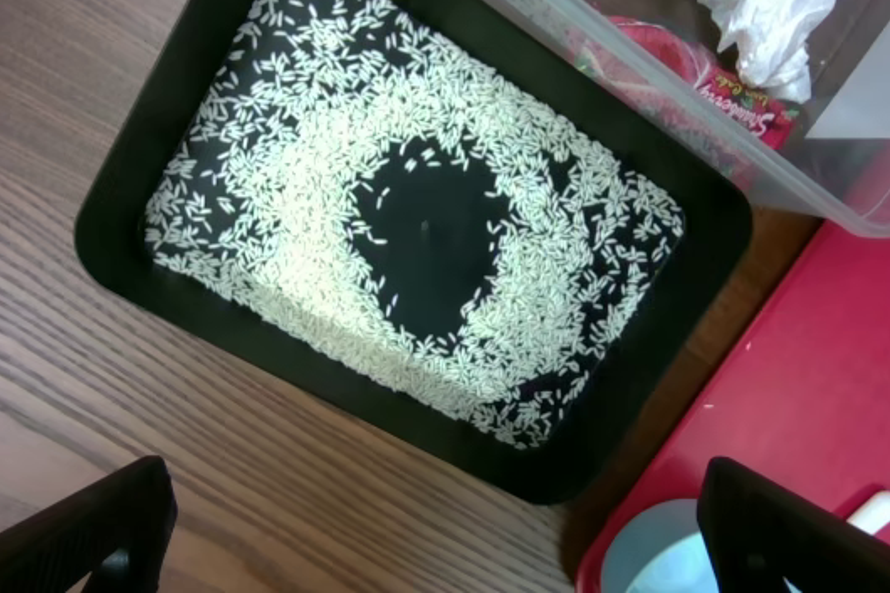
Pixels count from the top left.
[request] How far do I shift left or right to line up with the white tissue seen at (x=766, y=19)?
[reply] Estimate: 15 cm right.
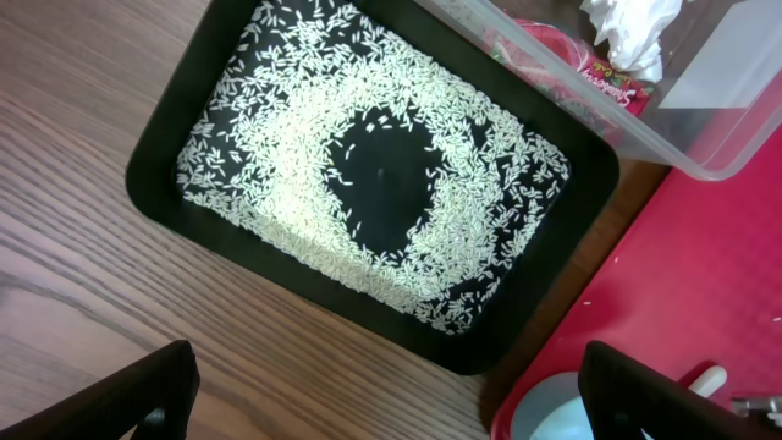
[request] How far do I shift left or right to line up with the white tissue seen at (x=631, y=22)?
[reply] Estimate: 15 cm right.
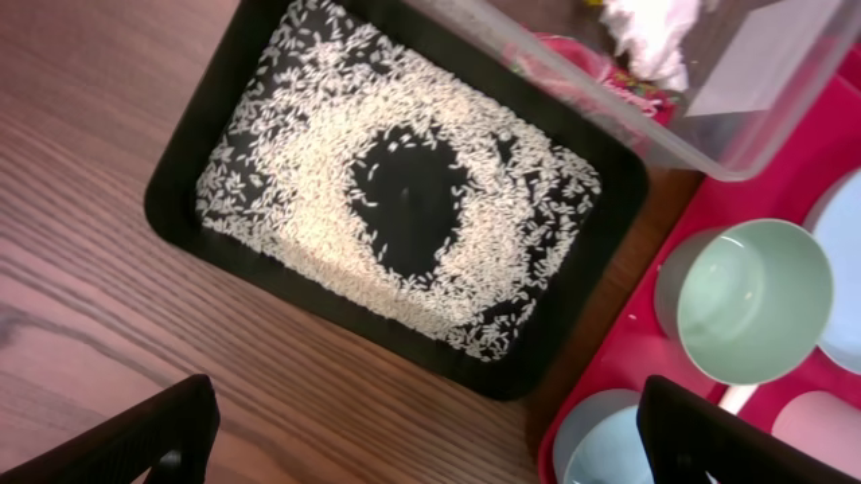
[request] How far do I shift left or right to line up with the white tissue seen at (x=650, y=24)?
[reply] Estimate: 14 cm right.
